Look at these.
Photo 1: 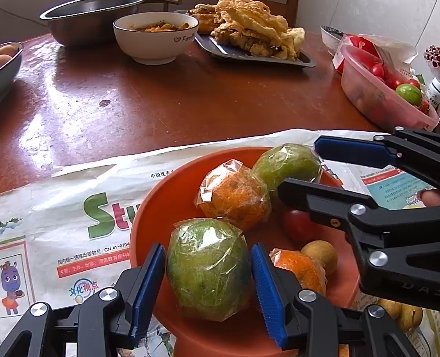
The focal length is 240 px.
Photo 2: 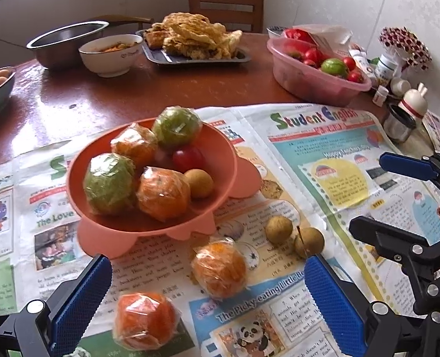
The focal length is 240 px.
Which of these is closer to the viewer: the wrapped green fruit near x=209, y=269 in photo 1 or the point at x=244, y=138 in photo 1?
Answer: the wrapped green fruit near x=209, y=269 in photo 1
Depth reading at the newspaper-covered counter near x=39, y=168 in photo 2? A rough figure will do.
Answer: 0.20 m
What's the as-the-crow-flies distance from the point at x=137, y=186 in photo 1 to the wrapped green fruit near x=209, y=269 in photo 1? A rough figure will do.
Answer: 0.09 m
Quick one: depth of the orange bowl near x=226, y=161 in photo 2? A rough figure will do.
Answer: 0.23 m
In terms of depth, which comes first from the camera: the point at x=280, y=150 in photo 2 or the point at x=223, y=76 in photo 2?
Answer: the point at x=280, y=150 in photo 2
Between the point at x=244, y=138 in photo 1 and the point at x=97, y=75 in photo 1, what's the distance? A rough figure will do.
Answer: 0.20 m
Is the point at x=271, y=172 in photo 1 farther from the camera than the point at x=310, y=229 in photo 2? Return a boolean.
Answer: false
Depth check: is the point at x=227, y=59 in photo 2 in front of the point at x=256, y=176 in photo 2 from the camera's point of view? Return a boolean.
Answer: false
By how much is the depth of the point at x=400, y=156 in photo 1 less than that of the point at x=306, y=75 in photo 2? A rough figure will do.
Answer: 0.22 m
